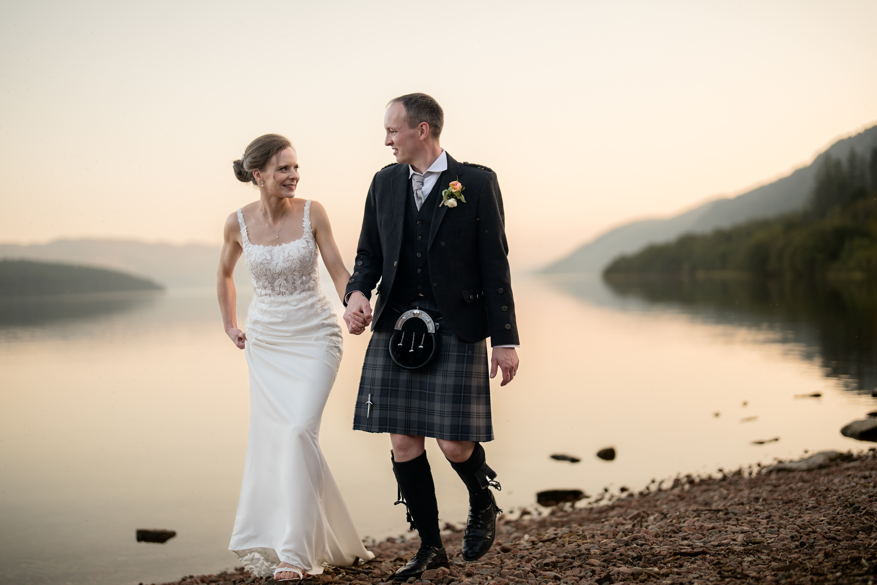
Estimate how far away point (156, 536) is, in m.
5.641
